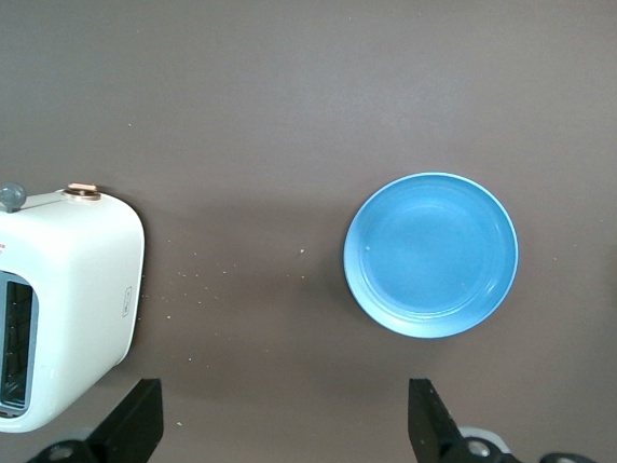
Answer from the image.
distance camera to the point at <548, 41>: 44.7 centimetres
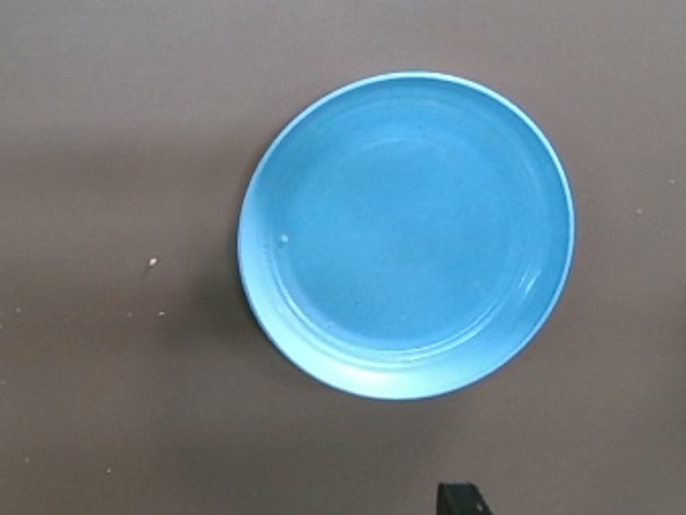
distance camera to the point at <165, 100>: 44.4 centimetres
